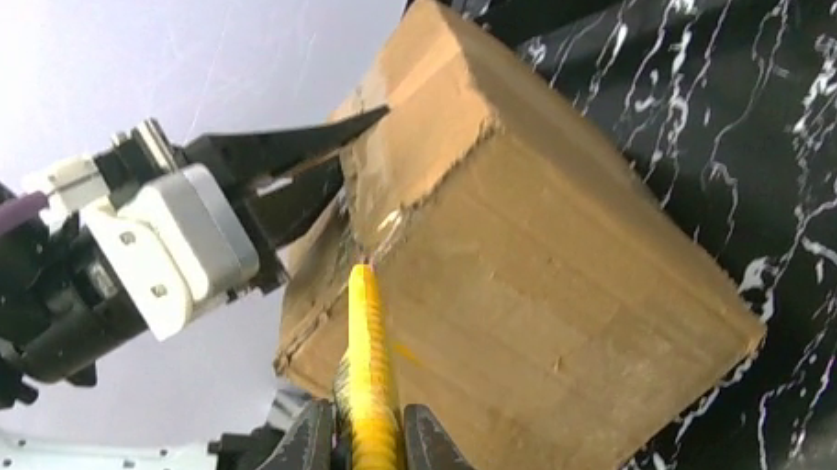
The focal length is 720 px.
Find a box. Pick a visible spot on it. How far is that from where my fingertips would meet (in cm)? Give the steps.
Where the fingertips would meet: pixel (369, 417), depth ≈ 14.9 cm
Box: pixel (560, 320), depth ≈ 31.3 cm
Forward = object depth - fingertip depth = 31.3 - 14.9 = 16.4 cm
Right of the fingertips ≈ 8.1 cm
Down from the fingertips ≈ -2.1 cm
Straight-line distance = √(forward² + right² + down²) = √(16.4² + 8.1² + (-2.1)²) = 18.4 cm
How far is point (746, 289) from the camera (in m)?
0.390
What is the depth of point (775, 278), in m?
0.377
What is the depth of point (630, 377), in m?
0.335
